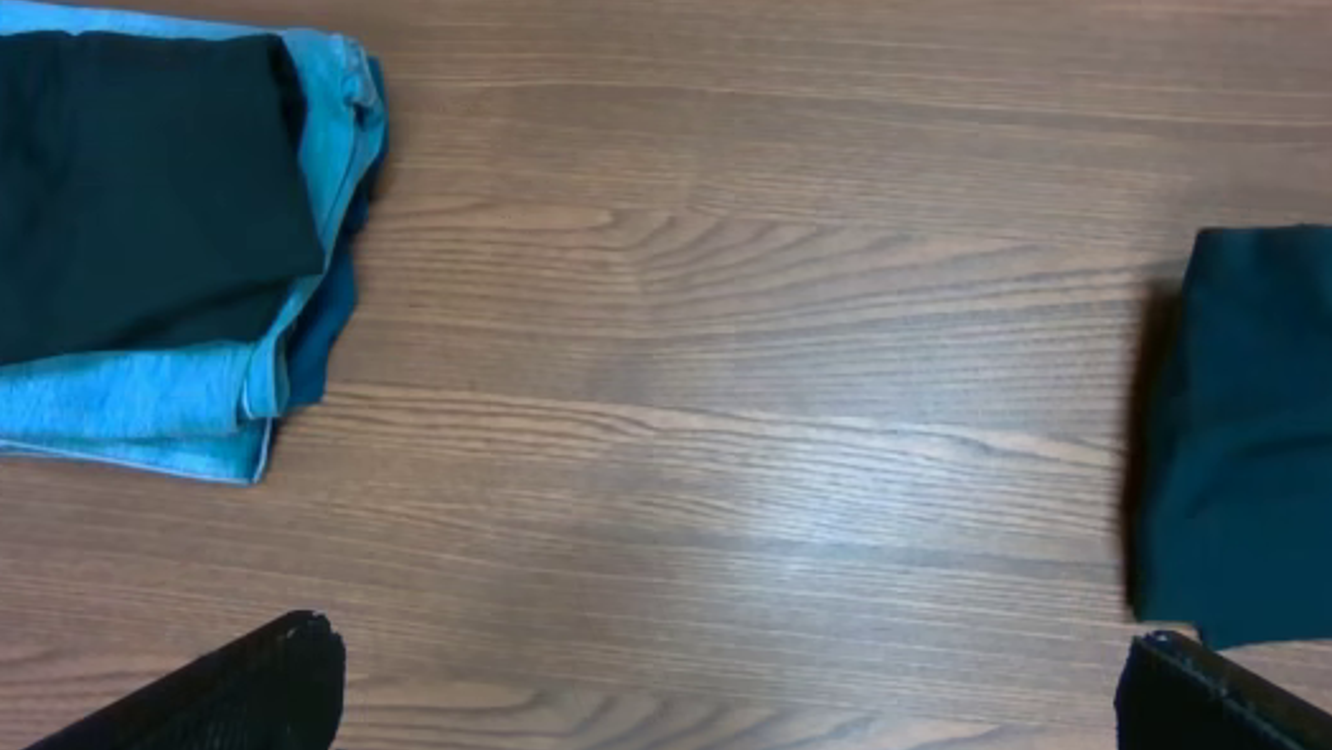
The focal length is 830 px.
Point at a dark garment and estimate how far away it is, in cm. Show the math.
Position in the image: (120, 235)
Edge pixels: (123, 36), (123, 349)
Size in the image = 349 - 36 = 313 px
Real size ≈ 15.3 cm
Distance from the camera = focal length · real size / size in the image = 830 · 15.3 / 313 = 40.6 cm
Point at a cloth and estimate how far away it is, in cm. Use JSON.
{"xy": [82, 405], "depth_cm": 42.0}
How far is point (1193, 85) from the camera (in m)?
0.544
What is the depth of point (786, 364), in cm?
49.7
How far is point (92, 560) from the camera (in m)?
0.467
